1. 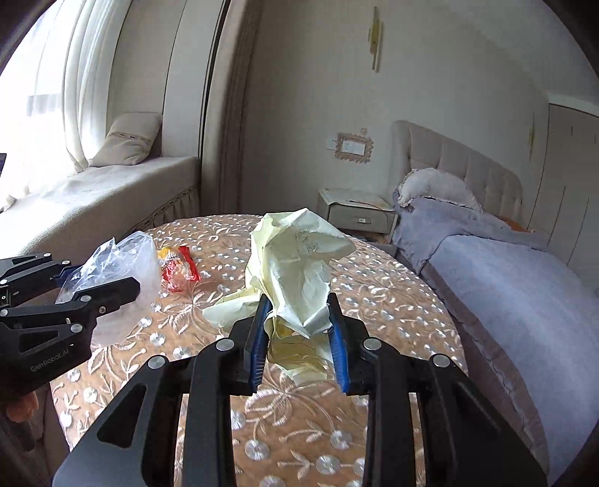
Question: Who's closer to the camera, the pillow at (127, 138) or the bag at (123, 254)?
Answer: the bag

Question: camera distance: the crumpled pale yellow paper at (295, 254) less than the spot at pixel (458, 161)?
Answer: yes

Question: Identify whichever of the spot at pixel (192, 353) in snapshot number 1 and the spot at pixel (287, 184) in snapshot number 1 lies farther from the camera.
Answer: the spot at pixel (287, 184) in snapshot number 1

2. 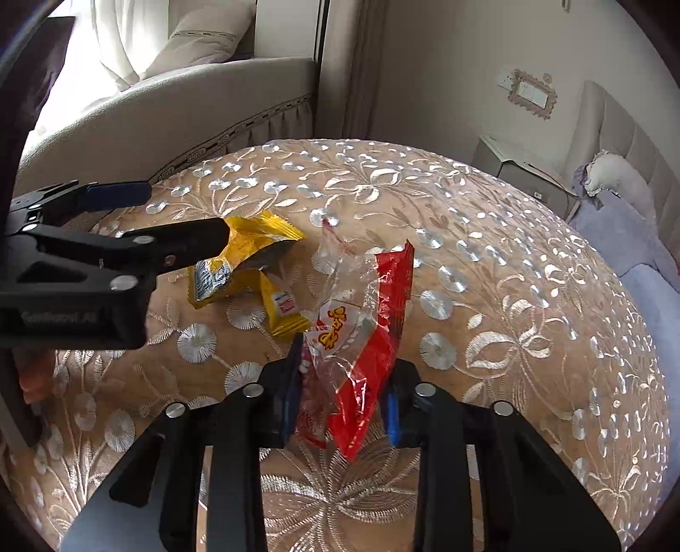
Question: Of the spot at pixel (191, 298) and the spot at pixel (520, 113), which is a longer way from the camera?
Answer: the spot at pixel (520, 113)

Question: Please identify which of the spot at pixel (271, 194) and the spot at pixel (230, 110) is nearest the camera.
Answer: the spot at pixel (271, 194)

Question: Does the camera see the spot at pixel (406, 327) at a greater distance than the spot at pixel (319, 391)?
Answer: yes

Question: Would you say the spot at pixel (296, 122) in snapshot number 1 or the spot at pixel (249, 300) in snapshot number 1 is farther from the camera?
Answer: the spot at pixel (296, 122) in snapshot number 1

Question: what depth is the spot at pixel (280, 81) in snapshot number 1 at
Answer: 1270 millimeters

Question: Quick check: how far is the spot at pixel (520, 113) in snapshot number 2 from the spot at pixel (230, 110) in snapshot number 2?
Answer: 1315 millimeters

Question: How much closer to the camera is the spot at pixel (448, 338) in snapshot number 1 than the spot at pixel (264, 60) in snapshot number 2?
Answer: 100 millimeters

